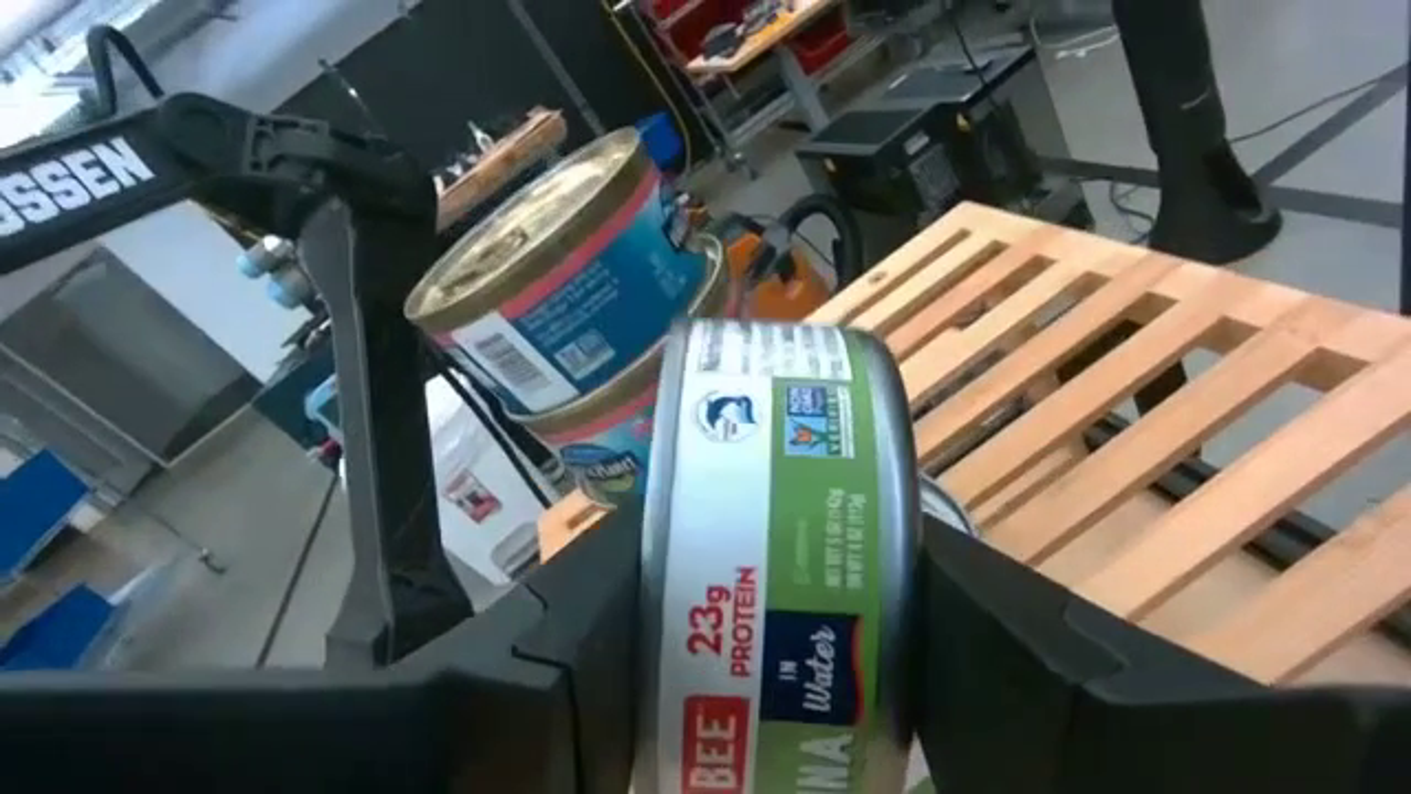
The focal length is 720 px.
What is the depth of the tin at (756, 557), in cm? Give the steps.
Physical size ~ 3.2 cm
Opposite edges: (642, 554), (913, 563)
Size in pixels = sqrt((913 - 642)**2 + (563 - 554)**2) = 271 px
Distance from the camera = focal length * physical size / size in pixels = 720 * 3.2 / 271 = 8.5 cm
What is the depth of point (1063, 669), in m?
0.061
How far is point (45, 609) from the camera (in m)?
3.368
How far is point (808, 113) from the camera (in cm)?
296.8
